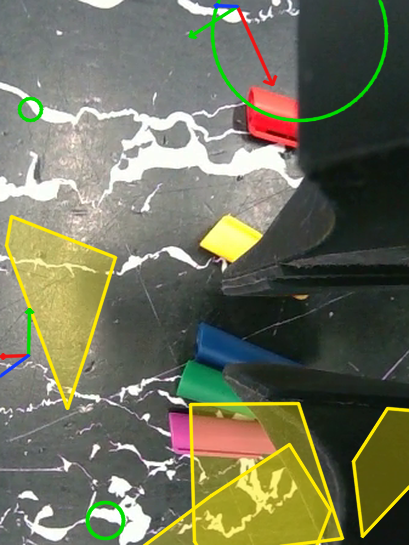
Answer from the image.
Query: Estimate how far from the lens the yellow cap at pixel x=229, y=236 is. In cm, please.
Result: 16.1
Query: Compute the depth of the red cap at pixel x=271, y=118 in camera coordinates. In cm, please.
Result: 16.7
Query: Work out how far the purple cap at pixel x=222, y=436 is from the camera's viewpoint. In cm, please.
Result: 15.8
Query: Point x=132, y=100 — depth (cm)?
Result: 16.6
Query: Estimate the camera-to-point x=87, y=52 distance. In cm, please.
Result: 16.4
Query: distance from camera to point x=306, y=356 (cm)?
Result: 17.6
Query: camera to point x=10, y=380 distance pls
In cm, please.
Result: 15.4
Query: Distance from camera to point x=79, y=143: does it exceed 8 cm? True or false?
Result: True.
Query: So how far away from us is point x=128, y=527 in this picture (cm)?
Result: 15.9
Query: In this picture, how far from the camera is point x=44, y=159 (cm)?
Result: 15.9
